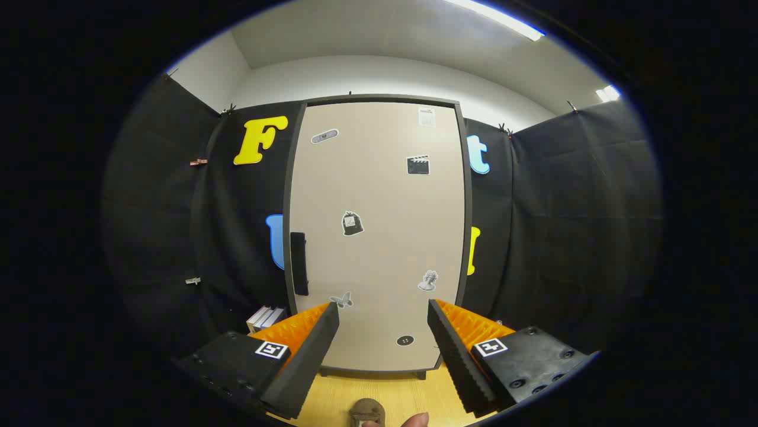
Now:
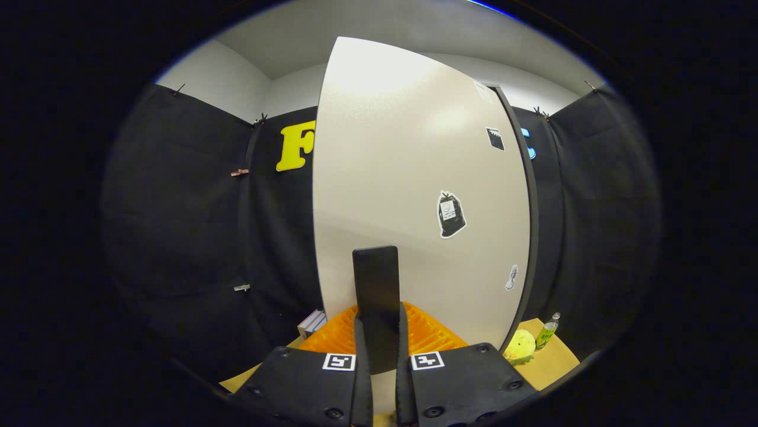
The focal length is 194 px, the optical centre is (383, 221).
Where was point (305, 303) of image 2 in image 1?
[253, 299]
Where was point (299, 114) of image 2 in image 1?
[266, 109]
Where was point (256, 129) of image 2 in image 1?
[222, 119]
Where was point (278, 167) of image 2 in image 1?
[236, 160]
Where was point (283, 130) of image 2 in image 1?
[247, 123]
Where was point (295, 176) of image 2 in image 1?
[252, 171]
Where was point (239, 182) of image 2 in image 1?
[197, 173]
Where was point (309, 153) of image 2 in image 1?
[267, 149]
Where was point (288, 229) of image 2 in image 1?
[237, 224]
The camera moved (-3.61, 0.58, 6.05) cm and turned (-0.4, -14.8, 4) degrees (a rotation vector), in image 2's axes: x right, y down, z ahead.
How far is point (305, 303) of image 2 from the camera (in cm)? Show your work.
In image 1: (253, 299)
Lens distortion: too large to triangulate
Estimated depth ~ 85.9 cm
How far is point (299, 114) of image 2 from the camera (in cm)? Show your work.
In image 1: (266, 109)
Lens distortion: too large to triangulate
Estimated depth ~ 85.3 cm
